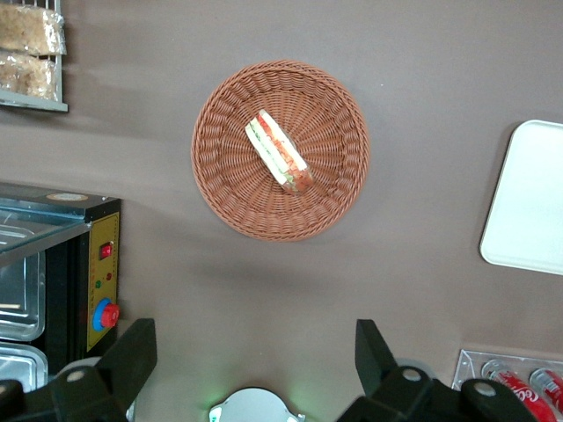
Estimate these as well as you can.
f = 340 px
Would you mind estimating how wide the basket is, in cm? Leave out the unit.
29.2
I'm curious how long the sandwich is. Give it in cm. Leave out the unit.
14.8
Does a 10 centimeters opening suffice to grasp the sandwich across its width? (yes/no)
yes
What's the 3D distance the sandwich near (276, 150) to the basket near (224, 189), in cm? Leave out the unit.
14.1
